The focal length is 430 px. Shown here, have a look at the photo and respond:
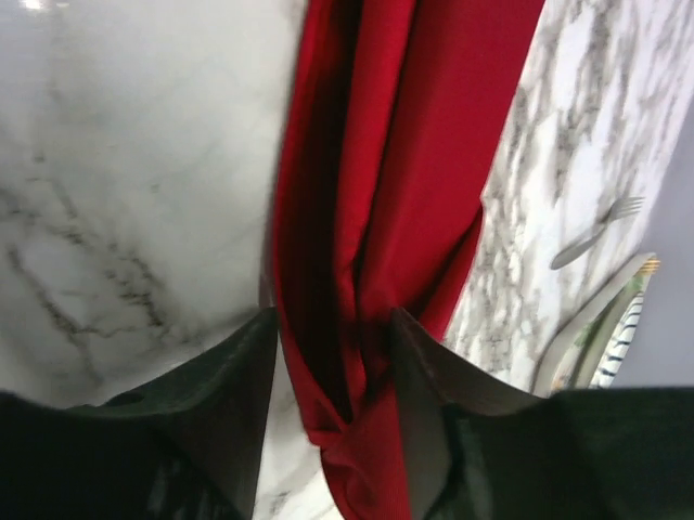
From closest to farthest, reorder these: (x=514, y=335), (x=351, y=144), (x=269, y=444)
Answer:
1. (x=351, y=144)
2. (x=269, y=444)
3. (x=514, y=335)

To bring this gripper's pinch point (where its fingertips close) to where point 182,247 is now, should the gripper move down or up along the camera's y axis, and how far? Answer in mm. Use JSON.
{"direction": "up", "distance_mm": 24}

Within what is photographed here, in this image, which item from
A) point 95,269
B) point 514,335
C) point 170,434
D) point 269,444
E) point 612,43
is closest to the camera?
point 170,434

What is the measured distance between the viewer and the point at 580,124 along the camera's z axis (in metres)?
0.290

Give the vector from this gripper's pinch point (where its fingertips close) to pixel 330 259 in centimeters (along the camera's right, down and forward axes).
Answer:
(-0.1, -2.1, 0.5)

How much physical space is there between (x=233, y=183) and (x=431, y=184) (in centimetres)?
6.7

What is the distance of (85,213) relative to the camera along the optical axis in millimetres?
105

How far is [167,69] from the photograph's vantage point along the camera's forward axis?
106 mm

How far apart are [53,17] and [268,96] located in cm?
5.4

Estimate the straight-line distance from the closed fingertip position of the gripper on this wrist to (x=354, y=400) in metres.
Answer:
0.032

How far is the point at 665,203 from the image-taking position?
0.545m

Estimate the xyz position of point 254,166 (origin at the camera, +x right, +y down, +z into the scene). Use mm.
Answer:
(-30, -30, 132)

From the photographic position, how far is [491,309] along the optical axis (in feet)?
0.981

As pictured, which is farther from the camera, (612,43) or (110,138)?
(612,43)

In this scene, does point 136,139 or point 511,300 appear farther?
point 511,300

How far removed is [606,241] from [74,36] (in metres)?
0.484

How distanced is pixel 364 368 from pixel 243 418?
0.201ft

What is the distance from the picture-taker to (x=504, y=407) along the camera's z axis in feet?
0.219

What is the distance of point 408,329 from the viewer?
0.120m

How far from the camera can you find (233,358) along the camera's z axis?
0.099 metres

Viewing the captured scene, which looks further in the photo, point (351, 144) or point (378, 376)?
point (378, 376)

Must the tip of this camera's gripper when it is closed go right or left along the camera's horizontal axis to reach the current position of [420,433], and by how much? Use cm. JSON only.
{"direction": "right", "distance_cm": 2.1}

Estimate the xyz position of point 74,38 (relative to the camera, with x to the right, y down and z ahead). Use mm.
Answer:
(-60, -49, 91)

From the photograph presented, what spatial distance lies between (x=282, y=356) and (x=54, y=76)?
119mm

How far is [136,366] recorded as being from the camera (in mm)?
129

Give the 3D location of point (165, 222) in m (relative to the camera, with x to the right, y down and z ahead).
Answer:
(-0.052, -0.011, 0.120)

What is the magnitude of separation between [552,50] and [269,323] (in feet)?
0.700
